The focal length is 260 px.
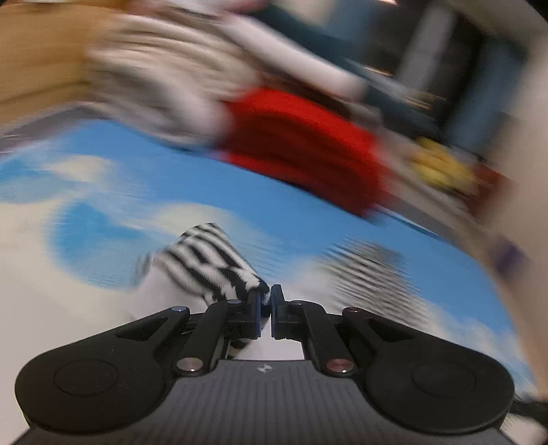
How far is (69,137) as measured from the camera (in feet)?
1.758

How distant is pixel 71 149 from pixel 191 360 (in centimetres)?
70.7

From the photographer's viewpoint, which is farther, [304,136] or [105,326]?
[304,136]

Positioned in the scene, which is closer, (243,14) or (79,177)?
(79,177)

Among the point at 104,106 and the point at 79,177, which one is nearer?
the point at 79,177

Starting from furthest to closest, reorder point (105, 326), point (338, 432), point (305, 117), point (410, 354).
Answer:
point (305, 117) > point (105, 326) > point (410, 354) > point (338, 432)

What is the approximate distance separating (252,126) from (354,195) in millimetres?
380

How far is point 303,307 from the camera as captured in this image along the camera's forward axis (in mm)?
101

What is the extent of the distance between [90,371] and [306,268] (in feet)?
1.574

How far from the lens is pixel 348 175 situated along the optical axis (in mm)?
722

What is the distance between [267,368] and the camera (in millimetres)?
59

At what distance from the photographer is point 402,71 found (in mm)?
1605

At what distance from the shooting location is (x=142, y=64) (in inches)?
24.08

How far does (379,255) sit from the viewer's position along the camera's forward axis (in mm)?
559

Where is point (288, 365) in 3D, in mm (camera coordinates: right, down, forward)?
(6, 36, 60)

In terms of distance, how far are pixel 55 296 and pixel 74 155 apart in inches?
16.43

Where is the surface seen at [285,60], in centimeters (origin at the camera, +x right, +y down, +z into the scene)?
(5.7, -52.8, 67.1)

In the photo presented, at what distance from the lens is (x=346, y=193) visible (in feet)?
2.524

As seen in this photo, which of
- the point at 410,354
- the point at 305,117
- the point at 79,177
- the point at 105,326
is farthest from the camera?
the point at 305,117

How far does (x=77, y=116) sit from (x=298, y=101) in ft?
2.485

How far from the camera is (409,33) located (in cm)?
142.3

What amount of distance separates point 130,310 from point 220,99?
2.127 ft

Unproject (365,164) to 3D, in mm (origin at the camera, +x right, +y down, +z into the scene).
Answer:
(288, -186, 686)
